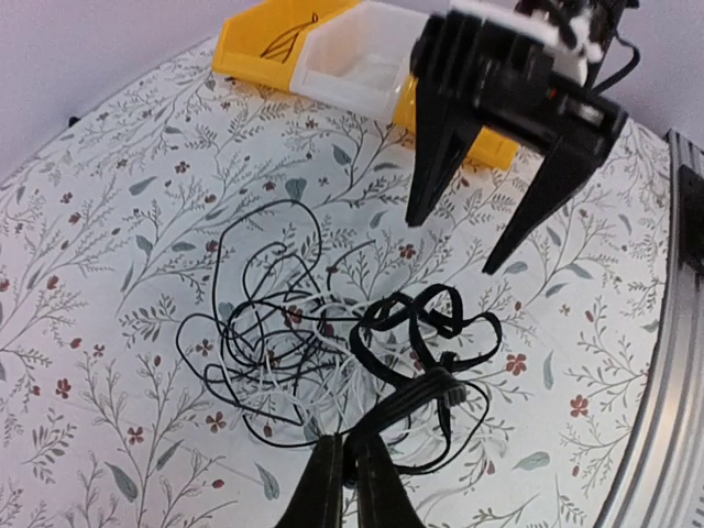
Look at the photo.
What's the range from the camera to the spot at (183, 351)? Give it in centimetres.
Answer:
24.9 centimetres
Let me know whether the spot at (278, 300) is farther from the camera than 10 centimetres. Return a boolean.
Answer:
true
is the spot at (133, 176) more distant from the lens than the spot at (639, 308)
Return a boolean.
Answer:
true
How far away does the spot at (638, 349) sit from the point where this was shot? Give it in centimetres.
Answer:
25.2 centimetres
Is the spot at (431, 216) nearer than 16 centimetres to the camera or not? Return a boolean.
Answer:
false
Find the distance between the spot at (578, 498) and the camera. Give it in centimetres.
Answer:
19.3 centimetres
